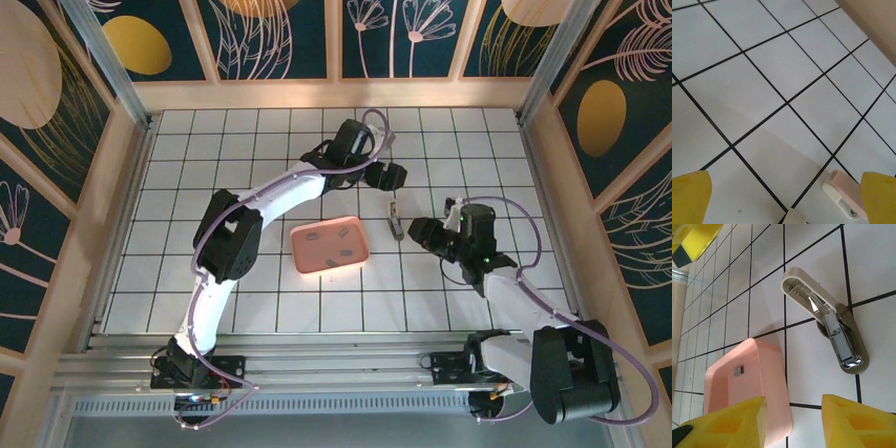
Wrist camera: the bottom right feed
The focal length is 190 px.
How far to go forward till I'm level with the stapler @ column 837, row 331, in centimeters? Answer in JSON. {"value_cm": 9.0}
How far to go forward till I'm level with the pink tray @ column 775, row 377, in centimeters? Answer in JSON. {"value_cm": 11.4}
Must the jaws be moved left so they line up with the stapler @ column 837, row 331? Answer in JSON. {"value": false}
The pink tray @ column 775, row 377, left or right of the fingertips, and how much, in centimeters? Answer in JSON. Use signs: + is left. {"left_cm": 2.0}
